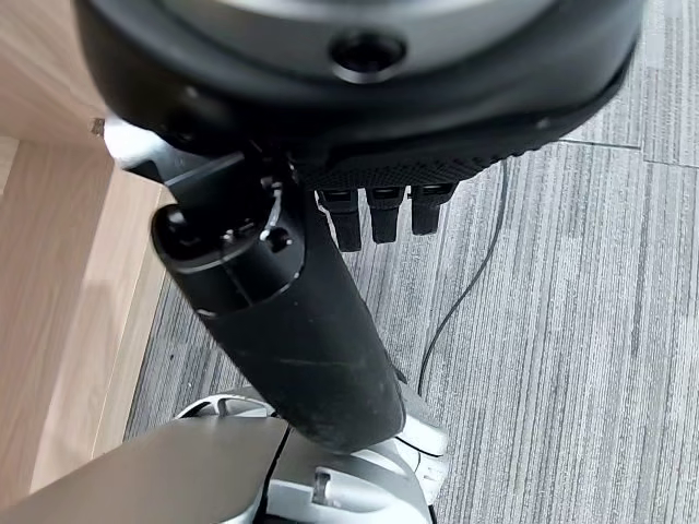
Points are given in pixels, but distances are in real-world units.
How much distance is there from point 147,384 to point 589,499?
25.55 inches

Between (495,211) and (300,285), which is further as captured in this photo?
(495,211)

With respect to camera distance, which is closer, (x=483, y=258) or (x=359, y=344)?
(x=359, y=344)

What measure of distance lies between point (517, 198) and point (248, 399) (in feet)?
1.506

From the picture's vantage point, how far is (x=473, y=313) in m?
0.469

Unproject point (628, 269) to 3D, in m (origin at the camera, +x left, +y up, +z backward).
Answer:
(-0.380, 0.005, -0.448)

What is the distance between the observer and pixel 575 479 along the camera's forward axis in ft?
1.395

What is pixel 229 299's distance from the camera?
0.063 meters

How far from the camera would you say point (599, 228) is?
460 millimetres

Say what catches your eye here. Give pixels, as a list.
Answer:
- wooden panel (55, 274)

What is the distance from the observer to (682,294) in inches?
17.10

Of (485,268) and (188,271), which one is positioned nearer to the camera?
(188,271)

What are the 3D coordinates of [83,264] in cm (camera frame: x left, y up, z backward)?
(40.3, 1.2, -49.9)

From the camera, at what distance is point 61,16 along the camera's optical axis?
0.268 m

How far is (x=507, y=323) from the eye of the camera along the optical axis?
46.1 centimetres

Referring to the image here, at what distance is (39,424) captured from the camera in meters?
0.477

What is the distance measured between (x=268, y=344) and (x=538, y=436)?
0.498 m

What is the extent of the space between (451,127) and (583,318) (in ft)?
1.658
